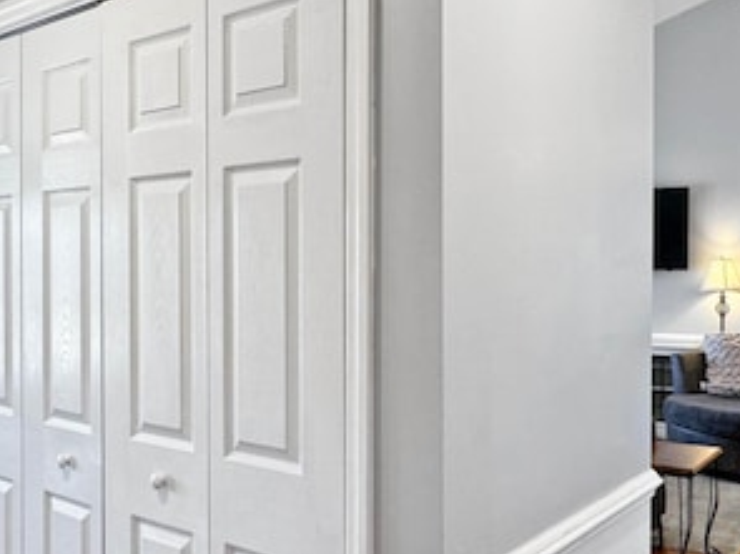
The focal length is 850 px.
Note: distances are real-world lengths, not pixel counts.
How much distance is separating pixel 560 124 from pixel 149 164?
87cm

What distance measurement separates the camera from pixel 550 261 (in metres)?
1.69

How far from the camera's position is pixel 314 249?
1551 millimetres

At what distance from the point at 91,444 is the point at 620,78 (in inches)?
59.6

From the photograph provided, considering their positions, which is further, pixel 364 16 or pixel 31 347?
pixel 31 347

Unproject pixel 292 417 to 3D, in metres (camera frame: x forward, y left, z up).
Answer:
(1.58, 0.15, -0.27)

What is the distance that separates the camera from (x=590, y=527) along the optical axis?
1757 millimetres

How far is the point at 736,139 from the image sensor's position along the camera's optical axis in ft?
23.6

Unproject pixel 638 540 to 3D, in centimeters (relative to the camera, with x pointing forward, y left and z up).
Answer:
(207, -69, -67)

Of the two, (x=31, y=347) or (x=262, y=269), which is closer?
(x=262, y=269)

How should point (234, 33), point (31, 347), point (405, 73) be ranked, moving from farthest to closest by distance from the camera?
point (31, 347), point (234, 33), point (405, 73)

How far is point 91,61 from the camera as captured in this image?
2.07m

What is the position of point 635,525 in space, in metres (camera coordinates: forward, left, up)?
(2.05, -0.67, -0.63)

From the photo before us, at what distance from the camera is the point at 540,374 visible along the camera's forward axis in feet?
5.37

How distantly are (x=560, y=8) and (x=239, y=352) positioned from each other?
935 mm

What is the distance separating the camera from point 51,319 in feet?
7.04

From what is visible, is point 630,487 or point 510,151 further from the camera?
point 630,487

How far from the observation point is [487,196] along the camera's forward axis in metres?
1.49

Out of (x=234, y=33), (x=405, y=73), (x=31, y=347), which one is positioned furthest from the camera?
(x=31, y=347)

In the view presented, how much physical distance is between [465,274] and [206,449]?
2.23 ft

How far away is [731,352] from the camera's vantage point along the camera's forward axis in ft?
20.3

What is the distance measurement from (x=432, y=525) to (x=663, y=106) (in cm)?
699

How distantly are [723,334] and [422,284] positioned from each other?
19.4ft
